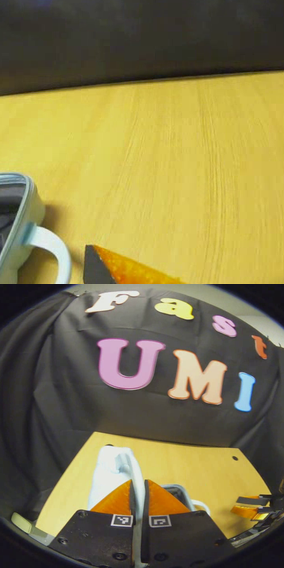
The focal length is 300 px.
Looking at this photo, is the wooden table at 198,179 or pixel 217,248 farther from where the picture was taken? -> The wooden table at 198,179.
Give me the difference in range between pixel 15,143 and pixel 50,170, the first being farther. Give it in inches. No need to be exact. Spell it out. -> Three inches.
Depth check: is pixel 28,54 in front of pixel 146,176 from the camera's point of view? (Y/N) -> N.
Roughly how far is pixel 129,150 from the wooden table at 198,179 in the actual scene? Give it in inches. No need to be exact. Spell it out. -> Six inches.
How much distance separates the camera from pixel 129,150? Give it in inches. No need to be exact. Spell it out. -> Twenty inches.
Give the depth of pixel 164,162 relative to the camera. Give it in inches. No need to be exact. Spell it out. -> Nineteen inches.
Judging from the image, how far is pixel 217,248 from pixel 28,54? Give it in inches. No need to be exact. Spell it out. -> Twenty-five inches.
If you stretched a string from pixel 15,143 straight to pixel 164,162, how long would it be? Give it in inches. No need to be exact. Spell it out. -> Twelve inches.
